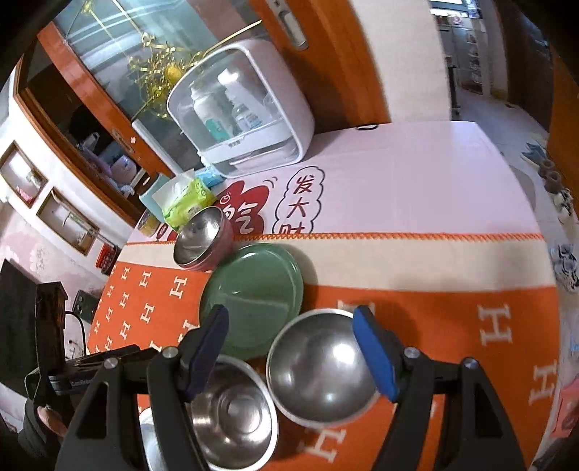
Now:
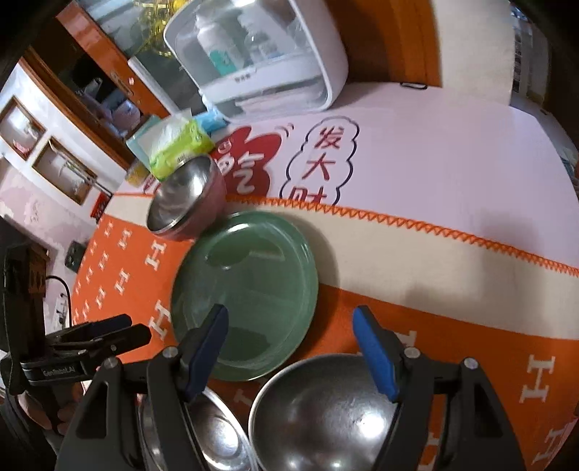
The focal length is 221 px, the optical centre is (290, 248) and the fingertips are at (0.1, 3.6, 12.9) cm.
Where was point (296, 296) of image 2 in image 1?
[289, 299]
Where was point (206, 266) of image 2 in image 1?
[223, 288]
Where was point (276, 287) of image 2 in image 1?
[275, 293]
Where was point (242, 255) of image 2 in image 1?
[250, 275]
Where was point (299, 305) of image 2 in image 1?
[291, 304]
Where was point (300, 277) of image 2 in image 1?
[290, 285]
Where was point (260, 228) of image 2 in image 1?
[261, 254]
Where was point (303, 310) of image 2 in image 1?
[294, 306]
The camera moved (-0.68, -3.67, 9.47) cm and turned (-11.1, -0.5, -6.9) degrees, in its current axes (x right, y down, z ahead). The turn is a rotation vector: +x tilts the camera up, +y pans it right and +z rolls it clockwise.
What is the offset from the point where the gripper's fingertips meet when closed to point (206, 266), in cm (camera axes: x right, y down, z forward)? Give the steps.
Same point in image 1: (223, 288)
Lens distortion: small
With the camera's turn undone = (223, 288) rotated by (11.1, 0.5, 6.9) degrees = (224, 237)
Disparity in y = 237 - 266 = -29 px
Pixels from centre = 237 - 248 = -11 px
Depth = (focal length * move down - pixels from centre * move ahead) / disparity = (221 * (-3.67) - (-11) * 9.47) / (-29) = (-811.07 - (-104.17)) / (-29) = -706.9 / (-29) = 24.4 cm
Right of the camera: about -9.7 cm
Down from the camera: about 2.0 cm
From the fingertips = (right, down, depth) - fingertips = (-9.7, 2.0, 24.4) - (0.1, 3.6, 12.9) = (-9.8, -1.6, 11.5) cm
Between the fingers? no
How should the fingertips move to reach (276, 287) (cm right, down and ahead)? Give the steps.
Same point in image 1: (275, 293)
Lens distortion: small
With the camera's turn undone = (275, 293) rotated by (11.1, 0.5, 6.9) degrees = (275, 248)
Disparity in y = 248 - 287 = -39 px
Pixels from centre = 248 - 248 = 0 px
Depth = (focal length * move down - pixels from centre * move ahead) / disparity = (221 * (-3.67) - 0 * 9.47) / (-39) = (-811.07 - 0) / (-39) = -811.07 / (-39) = 20.8 cm
Right of the camera = (x - centre x) * depth / focal length = (276 - 290) * 20.8 / 221 = -1.3 cm
Down from the camera = (y - centre y) * depth / focal length = (287 - 248) * 20.8 / 221 = 3.7 cm
From the fingertips = (right, down, depth) - fingertips = (-1.3, 3.7, 20.8) - (0.1, 3.6, 12.9) = (-1.4, 0.1, 7.9) cm
Between the fingers? no
